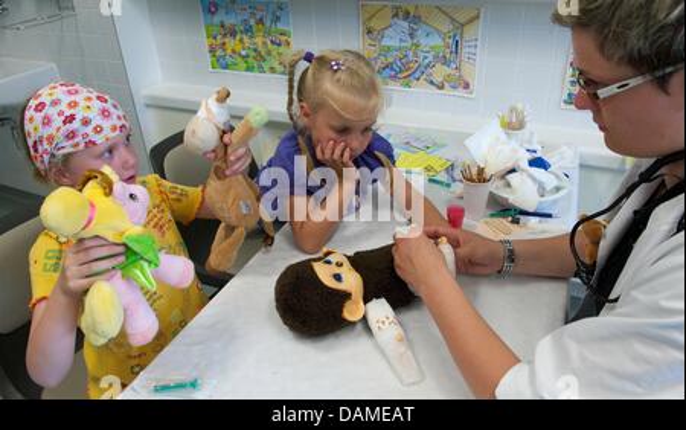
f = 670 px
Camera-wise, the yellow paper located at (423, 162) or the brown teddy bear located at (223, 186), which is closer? The brown teddy bear.
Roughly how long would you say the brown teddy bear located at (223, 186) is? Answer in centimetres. 34.0 cm.
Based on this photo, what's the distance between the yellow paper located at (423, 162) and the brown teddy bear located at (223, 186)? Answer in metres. 0.734 m.
